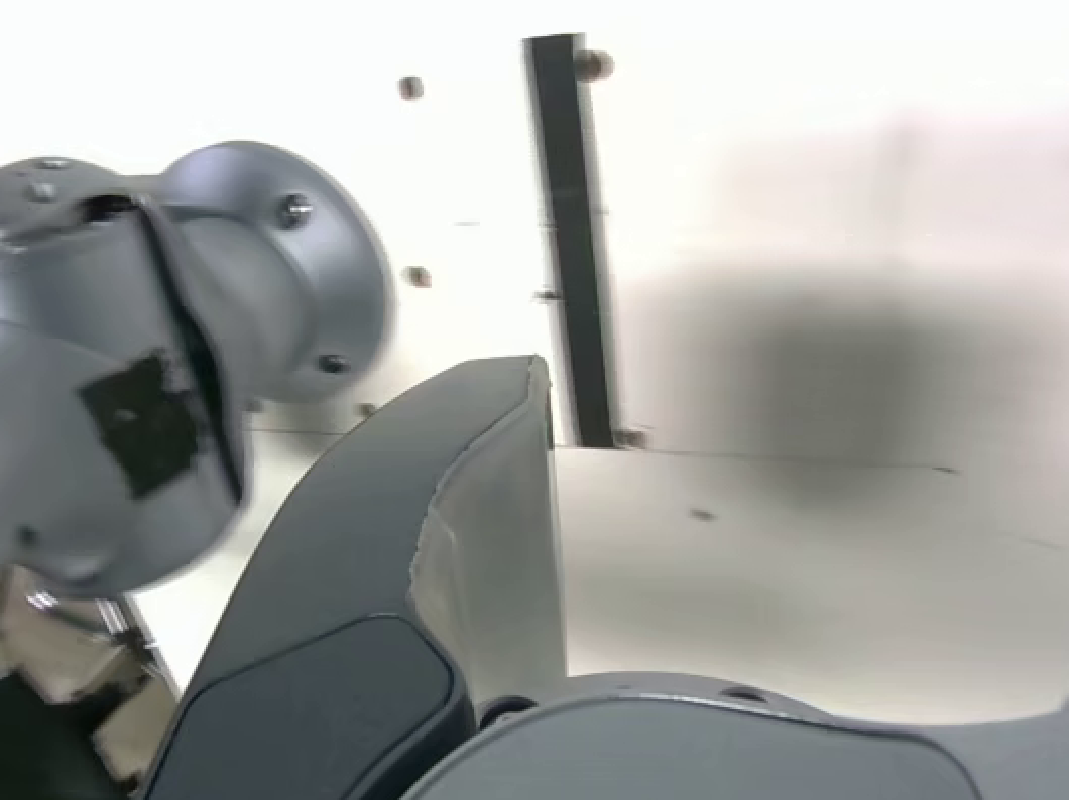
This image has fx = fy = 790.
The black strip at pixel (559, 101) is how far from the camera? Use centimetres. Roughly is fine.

25 cm.

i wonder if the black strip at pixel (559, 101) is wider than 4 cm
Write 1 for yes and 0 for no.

0

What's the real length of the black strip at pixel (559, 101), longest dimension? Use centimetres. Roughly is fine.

15 cm.

